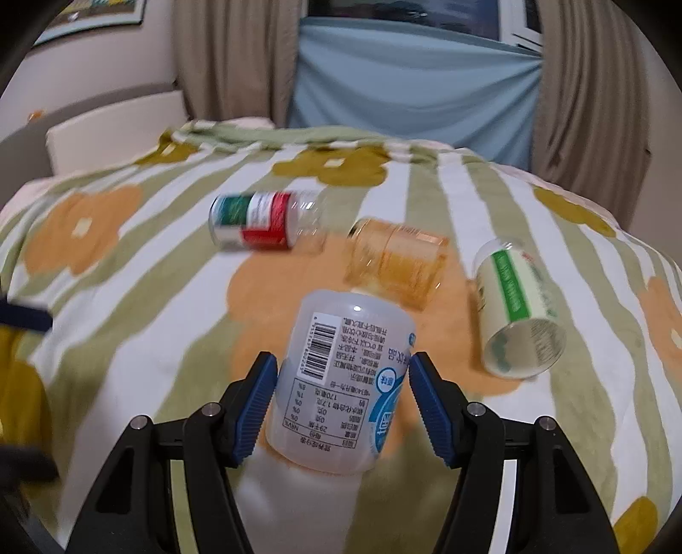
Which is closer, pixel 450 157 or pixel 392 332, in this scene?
pixel 392 332

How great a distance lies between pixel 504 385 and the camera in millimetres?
154

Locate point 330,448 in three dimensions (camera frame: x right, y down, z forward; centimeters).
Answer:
(-0.4, 6.2, 9.0)

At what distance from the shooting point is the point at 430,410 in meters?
0.082

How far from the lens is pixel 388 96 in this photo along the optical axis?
839 millimetres

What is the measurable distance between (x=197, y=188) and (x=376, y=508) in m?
0.529

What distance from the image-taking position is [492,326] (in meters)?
0.144

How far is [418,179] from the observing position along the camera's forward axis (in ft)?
1.515

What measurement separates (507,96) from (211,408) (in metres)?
1.261

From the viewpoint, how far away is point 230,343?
0.179 metres

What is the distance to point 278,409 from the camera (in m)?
0.103

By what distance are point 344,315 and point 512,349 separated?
0.400 ft

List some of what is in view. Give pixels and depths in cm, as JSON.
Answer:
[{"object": "flowered blanket", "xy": [141, 306], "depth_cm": 20.4}, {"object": "amber cup", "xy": [396, 260], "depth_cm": 19.9}, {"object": "green-striped cup", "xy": [518, 306], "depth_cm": 13.3}, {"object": "red-and-green cup", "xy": [264, 219], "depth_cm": 24.9}, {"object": "white cup", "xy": [341, 383], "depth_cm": 9.4}]

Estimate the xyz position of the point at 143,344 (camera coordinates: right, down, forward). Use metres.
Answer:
(-0.164, 0.044, 0.169)

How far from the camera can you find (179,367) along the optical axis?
0.158 meters

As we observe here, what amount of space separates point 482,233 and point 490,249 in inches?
6.19

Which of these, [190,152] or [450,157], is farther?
[190,152]

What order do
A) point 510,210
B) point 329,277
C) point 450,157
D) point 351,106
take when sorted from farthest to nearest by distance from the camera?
1. point 351,106
2. point 450,157
3. point 510,210
4. point 329,277
